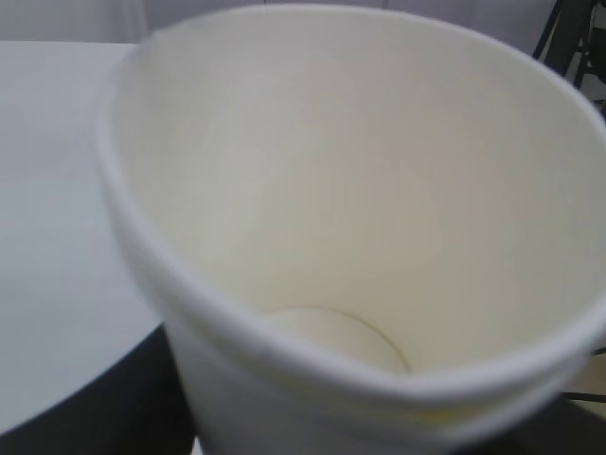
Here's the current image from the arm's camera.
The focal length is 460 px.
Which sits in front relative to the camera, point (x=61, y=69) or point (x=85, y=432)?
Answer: Of point (x=61, y=69) and point (x=85, y=432), the lower depth value goes to point (x=85, y=432).
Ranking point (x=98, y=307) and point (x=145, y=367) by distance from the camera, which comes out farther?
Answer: Of point (x=98, y=307) and point (x=145, y=367), the more remote from the camera is point (x=98, y=307).
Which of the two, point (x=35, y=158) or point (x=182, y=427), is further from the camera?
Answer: Of the pair point (x=35, y=158) and point (x=182, y=427), the one farther out is point (x=35, y=158).
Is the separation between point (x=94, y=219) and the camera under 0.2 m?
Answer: no
